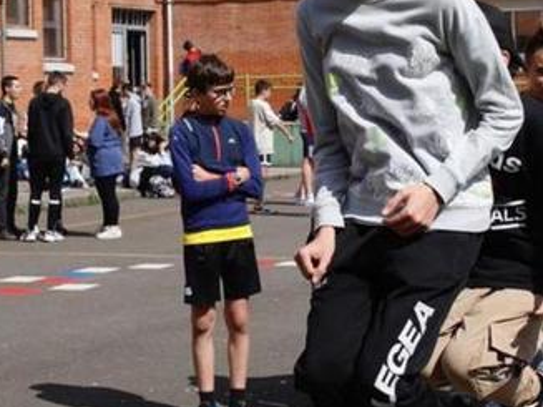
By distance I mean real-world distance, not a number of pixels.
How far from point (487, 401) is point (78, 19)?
88.6 feet

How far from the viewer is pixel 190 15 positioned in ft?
119

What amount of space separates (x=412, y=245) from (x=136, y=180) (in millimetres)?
23065

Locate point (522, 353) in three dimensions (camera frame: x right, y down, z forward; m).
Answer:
(0.90, 0.54, 5.42)

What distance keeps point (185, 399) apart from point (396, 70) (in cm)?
424

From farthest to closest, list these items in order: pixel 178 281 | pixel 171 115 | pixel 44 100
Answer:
1. pixel 171 115
2. pixel 44 100
3. pixel 178 281

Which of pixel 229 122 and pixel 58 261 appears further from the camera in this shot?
pixel 58 261

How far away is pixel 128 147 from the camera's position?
2888 centimetres

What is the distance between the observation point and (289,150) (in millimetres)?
34064

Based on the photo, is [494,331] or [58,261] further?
[58,261]

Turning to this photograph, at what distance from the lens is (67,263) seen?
1621 cm

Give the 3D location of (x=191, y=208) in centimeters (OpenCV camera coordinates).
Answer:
(-42, 3, 795)

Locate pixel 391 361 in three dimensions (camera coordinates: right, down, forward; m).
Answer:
(0.37, 0.49, 4.66)

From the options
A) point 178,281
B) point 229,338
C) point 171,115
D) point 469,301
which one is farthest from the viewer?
point 171,115

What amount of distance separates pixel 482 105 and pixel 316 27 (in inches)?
23.7

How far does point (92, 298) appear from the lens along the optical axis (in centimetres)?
1326

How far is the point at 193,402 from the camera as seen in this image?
855cm

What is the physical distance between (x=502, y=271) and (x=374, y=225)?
136cm

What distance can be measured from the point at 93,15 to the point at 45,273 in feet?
59.4

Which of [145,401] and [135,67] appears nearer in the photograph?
[145,401]

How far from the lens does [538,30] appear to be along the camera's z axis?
719 centimetres

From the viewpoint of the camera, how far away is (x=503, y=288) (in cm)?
597

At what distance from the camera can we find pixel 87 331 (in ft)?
37.2
